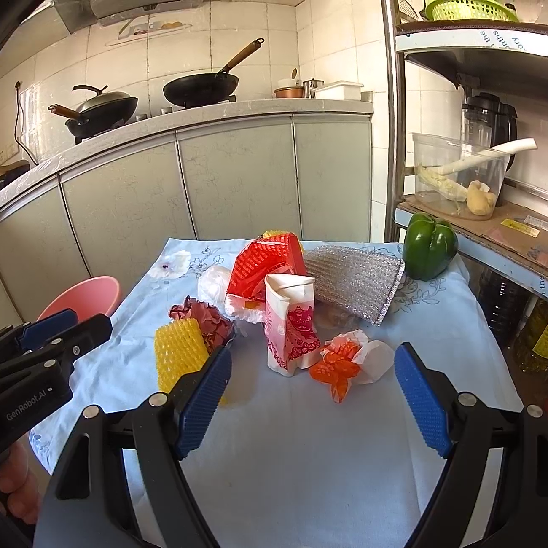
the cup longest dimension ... 9.0 centimeters
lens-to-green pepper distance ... 30.6 centimeters
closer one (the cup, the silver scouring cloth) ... The cup
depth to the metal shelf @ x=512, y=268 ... 34.4 centimeters
